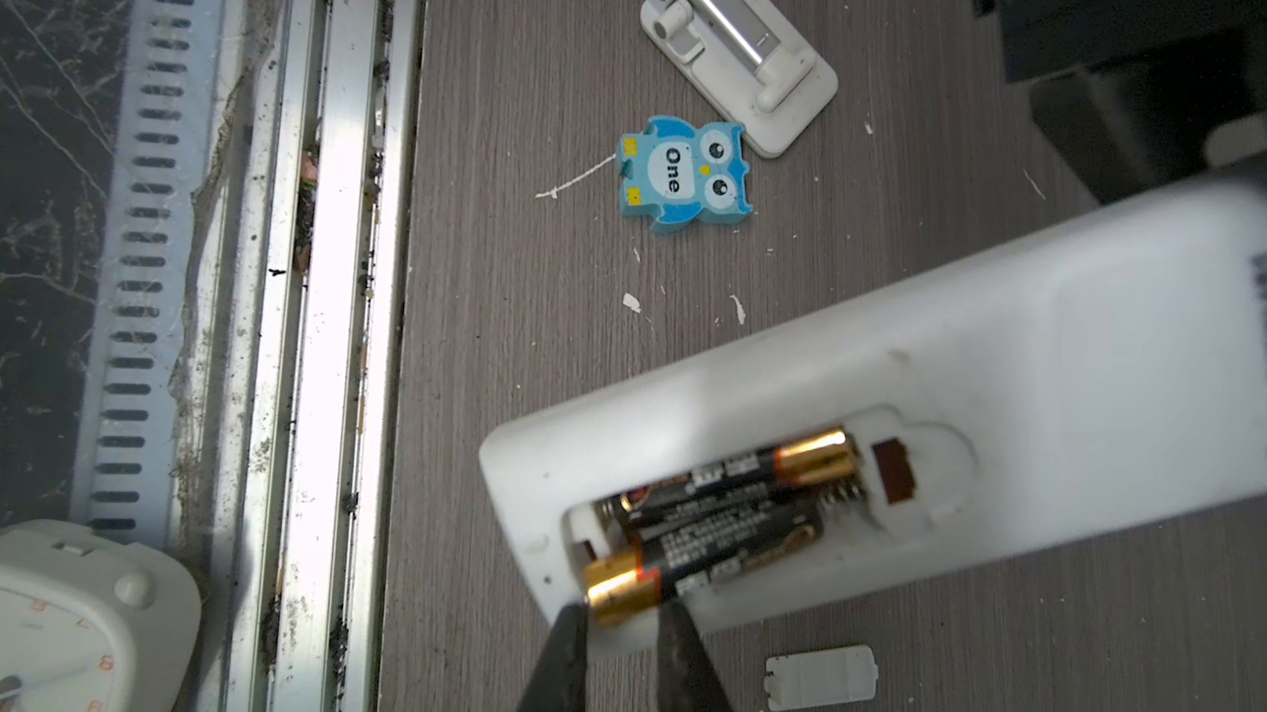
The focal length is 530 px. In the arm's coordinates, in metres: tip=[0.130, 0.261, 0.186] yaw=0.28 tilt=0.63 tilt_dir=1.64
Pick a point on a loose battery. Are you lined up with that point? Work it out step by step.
Loose battery: at (706, 544)
Spot straight below the gripper: (620, 626)
Error right in the image ≈ 0.015 m
Error up in the image ≈ 0.015 m
Image right, in the arm's axes = (cos(yaw), sin(yaw)) = (cos(0.28), sin(0.28)) = (0.961, 0.276)
Image up, in the arm's axes = (-sin(yaw), cos(yaw)) = (-0.276, 0.961)
Move = error right × image right + error up × image up = 0.015 × (0.961, 0.276) + 0.015 × (-0.276, 0.961) = (0.010, 0.019) m
New position = tip + move = (0.130, 0.261) + (0.010, 0.019) = (0.140, 0.280) m
Distance to move = √(0.010² + 0.019²) = 0.021 m
Lined up (within 0.02 m)? 0.021 ≥ 0.02, so no
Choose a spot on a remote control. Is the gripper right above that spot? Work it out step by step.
Remote control: at (1008, 375)
Spot straight below the gripper: (620, 626)
Error right in the image ≈ 0.056 m
Error up in the image ≈ 0.041 m
Image right, in the arm's axes = (cos(yaw), sin(yaw)) = (cos(0.28), sin(0.28)) = (0.961, 0.276)
Image up, in the arm's axes = (-sin(yaw), cos(yaw)) = (-0.276, 0.961)
Move = error right × image right + error up × image up = 0.056 × (0.961, 0.276) + 0.041 × (-0.276, 0.961) = (0.042, 0.055) m
New position = tip + move = (0.130, 0.261) + (0.042, 0.055) = (0.172, 0.316) m
Distance to move = √(0.042² + 0.055²) = 0.069 m
Lined up (within 0.02 m)? 0.069 ≥ 0.02, so no
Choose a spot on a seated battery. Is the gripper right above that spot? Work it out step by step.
Seated battery: at (756, 466)
Spot straight below the gripper: (620, 626)
Error right in the image ≈ 0.020 m
Error up in the image ≈ 0.027 m
Image right, in the arm's axes = (cos(yaw), sin(yaw)) = (cos(0.28), sin(0.28)) = (0.961, 0.276)
Image up, in the arm's axes = (-sin(yaw), cos(yaw)) = (-0.276, 0.961)
Move = error right × image right + error up × image up = 0.020 × (0.961, 0.276) + 0.027 × (-0.276, 0.961) = (0.012, 0.031) m
New position = tip + move = (0.130, 0.261) + (0.012, 0.031) = (0.142, 0.292) m
Distance to move = √(0.012² + 0.031²) = 0.033 m
Lined up (within 0.02 m)? 0.033 ≥ 0.02, so no
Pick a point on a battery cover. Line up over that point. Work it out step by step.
Battery cover: at (820, 676)
Spot straight below the gripper: (620, 626)
Error right in the image ≈ 0.136 m
Error up in the image ≈ -0.095 m
Image right, in the arm's axes = (cos(yaw), sin(yaw)) = (cos(0.28), sin(0.28)) = (0.961, 0.276)
Image up, in the arm's axes = (-sin(yaw), cos(yaw)) = (-0.276, 0.961)
Move = error right × image right + error up × image up = 0.136 × (0.961, 0.276) + (-0.095) × (-0.276, 0.961) = (0.157, -0.054) m
New position = tip + move = (0.130, 0.261) + (0.157, -0.054) = (0.287, 0.207) m
Distance to move = √(0.157² + (-0.054)²) = 0.166 m
Already lined up (within 0.02 m)? 0.166 ≥ 0.02, so no
